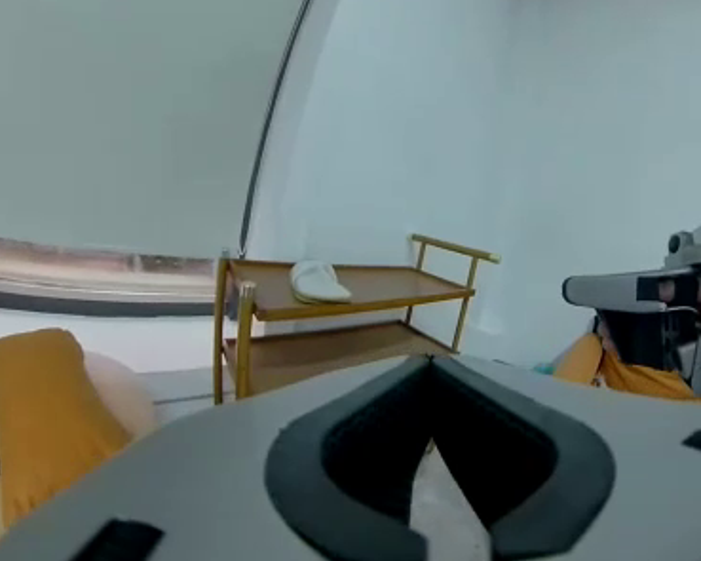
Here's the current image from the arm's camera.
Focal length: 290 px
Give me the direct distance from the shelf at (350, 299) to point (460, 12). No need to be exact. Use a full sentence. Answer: A string stretched from the shelf at (350, 299) to point (460, 12) would measure 1231 mm.
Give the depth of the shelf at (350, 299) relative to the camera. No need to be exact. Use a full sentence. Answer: The camera depth at the shelf at (350, 299) is 650 mm.
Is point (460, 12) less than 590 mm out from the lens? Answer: no
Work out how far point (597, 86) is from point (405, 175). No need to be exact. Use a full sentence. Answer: The distance from point (597, 86) to point (405, 175) is 1041 mm.
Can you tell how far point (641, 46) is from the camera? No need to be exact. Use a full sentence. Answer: The camera depth at point (641, 46) is 565 mm.
